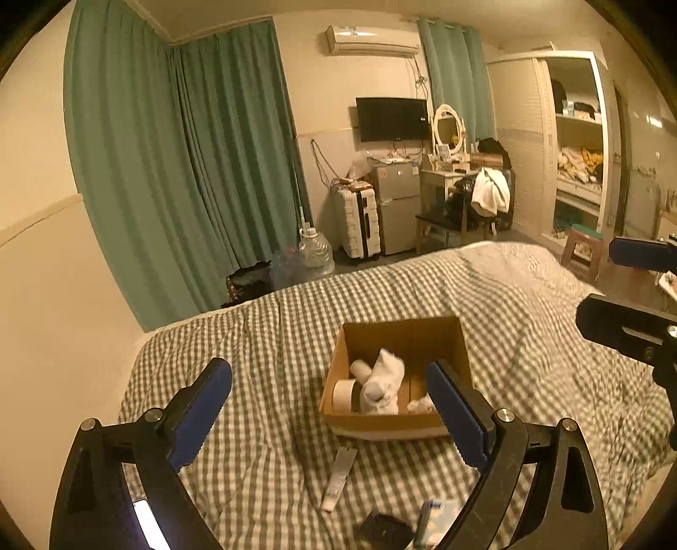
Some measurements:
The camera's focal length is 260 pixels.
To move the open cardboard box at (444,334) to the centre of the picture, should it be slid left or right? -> left
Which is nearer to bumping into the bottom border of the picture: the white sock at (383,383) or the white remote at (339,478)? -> the white remote
